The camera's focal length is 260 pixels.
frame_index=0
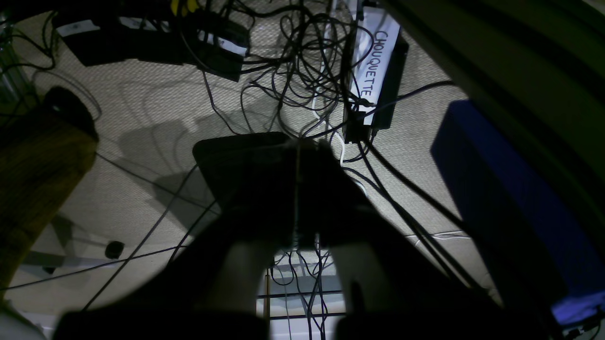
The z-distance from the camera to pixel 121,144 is 79.3 centimetres.
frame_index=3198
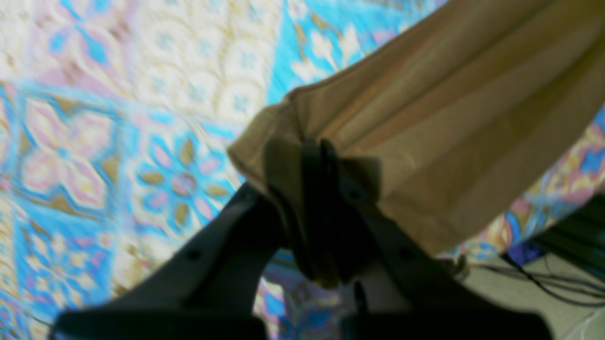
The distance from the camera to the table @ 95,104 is 17.0 centimetres.
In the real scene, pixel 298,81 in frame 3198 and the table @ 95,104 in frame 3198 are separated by 13.7 centimetres, point to point.
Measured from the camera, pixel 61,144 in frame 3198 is 17.5 centimetres away.
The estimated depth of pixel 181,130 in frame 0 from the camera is 75.7 centimetres.
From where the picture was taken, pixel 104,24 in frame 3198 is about 16.4 centimetres away.
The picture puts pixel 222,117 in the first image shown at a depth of 72.9 centimetres.
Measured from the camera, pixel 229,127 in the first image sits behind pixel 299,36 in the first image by 16.2 centimetres.
